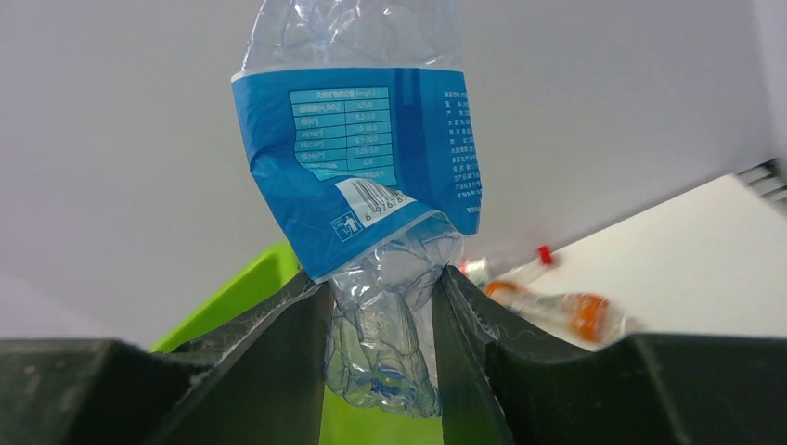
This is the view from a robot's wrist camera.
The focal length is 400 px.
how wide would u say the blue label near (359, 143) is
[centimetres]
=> about 6.8 cm
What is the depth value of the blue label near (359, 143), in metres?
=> about 0.119 m
